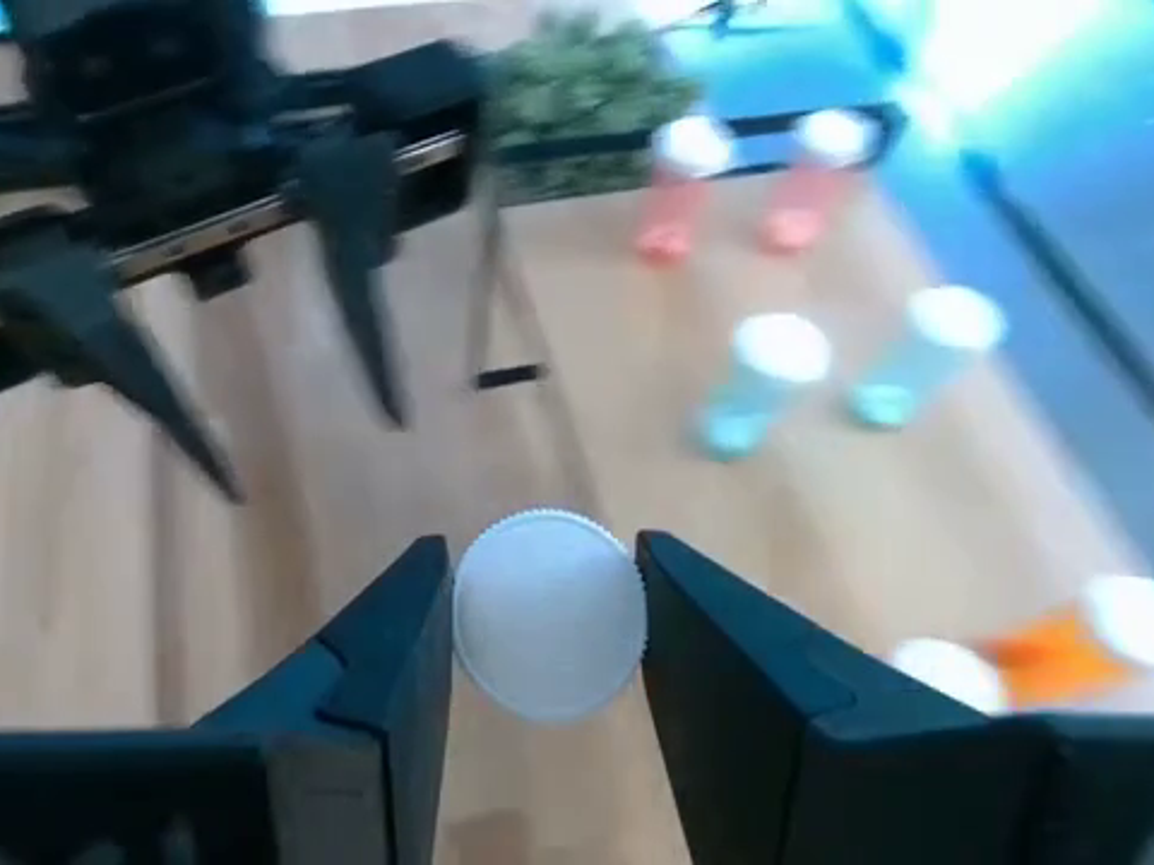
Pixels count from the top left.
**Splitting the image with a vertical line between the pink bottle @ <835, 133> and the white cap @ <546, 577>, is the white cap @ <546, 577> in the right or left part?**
left

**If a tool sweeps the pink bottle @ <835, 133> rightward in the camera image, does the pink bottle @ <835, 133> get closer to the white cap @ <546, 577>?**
no

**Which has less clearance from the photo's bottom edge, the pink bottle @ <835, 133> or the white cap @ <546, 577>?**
the white cap

